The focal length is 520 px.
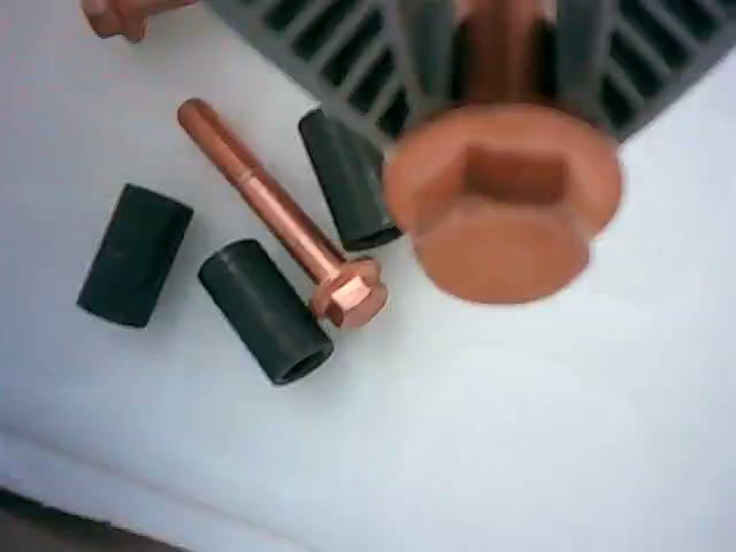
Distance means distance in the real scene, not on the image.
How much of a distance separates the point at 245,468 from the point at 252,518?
0.093ft

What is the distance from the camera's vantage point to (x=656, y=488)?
30.7cm

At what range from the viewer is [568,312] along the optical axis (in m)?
0.28

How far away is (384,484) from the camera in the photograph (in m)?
0.29

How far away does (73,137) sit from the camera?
0.23 meters

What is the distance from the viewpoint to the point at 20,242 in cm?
23.9

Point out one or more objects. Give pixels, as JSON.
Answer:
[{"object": "bolt", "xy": [503, 201]}]

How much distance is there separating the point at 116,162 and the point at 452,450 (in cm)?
22.4

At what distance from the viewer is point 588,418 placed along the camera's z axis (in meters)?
0.29

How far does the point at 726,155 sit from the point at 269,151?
23.3 centimetres

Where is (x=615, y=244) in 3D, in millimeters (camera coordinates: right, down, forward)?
(136, -13, 274)

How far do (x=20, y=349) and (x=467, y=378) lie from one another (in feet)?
0.73

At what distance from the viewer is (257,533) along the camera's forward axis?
27.9cm

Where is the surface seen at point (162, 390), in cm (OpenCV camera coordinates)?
(-9.6, 6.0, 26.0)

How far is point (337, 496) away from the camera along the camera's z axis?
11.14 inches
